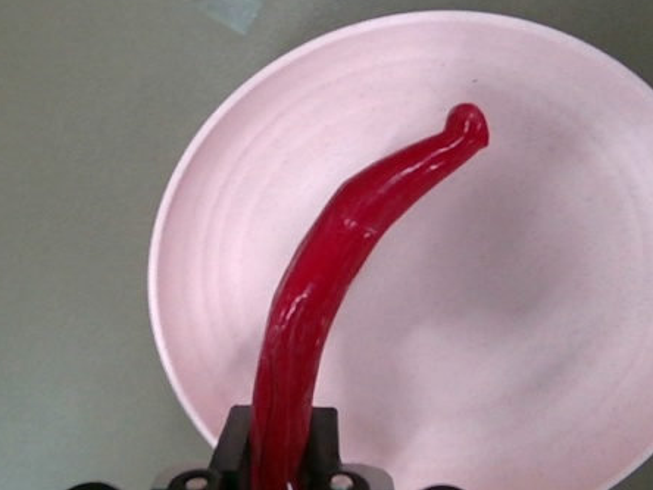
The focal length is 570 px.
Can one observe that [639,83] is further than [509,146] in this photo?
No

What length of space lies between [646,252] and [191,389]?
17.0cm

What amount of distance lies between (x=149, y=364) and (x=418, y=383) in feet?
0.37

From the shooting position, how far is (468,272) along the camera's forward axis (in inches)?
8.45

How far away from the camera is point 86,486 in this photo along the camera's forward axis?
113 mm

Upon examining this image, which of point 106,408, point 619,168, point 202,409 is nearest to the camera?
point 619,168

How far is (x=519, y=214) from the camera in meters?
0.21

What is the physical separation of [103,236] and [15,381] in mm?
84

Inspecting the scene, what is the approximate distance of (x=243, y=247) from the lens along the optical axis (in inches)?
8.26

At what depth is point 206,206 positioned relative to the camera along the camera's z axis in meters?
0.20

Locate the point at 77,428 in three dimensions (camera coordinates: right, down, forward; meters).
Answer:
(-0.112, 0.082, 0.255)

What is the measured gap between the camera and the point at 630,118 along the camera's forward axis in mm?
178

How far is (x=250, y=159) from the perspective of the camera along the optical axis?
0.637 ft

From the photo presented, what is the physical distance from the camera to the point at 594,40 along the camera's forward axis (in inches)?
7.44

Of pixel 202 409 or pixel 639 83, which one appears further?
pixel 202 409

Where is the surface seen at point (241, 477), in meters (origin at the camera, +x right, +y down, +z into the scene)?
(-0.020, 0.054, 0.133)

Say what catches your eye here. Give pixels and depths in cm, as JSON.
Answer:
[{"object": "red chili pepper", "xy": [336, 265], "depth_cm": 14.9}]
